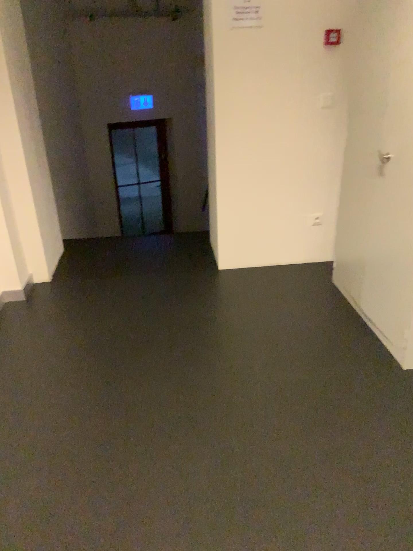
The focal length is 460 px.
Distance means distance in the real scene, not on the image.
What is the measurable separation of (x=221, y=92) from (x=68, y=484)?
233 centimetres

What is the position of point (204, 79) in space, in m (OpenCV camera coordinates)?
(-0.01, -1.19, 2.87)

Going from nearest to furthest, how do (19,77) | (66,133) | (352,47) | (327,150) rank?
(352,47), (19,77), (327,150), (66,133)

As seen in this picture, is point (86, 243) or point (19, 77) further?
point (86, 243)

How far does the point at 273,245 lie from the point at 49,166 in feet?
7.33

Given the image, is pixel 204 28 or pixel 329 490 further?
pixel 204 28

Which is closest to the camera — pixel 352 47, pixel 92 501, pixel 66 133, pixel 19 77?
pixel 92 501

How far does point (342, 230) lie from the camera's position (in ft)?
9.71

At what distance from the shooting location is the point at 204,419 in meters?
1.99

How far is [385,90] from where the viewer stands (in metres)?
2.23

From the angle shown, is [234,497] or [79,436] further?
[79,436]

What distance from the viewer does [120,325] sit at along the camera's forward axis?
2711mm

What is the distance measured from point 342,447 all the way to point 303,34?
92.2 inches

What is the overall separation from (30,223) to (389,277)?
2235 millimetres

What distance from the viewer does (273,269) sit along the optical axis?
336 centimetres

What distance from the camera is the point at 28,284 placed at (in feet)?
10.2

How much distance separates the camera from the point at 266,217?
3.26 m

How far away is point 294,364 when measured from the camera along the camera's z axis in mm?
2320

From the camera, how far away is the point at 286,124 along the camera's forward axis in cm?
299

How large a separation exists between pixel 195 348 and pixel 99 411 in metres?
0.63

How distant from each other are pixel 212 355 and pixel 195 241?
68.7 inches

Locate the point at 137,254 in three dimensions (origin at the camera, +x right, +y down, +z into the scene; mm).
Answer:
(-556, -127, 3746)

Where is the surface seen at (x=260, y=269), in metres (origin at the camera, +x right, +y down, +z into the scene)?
(0.40, 0.00, 3.37)
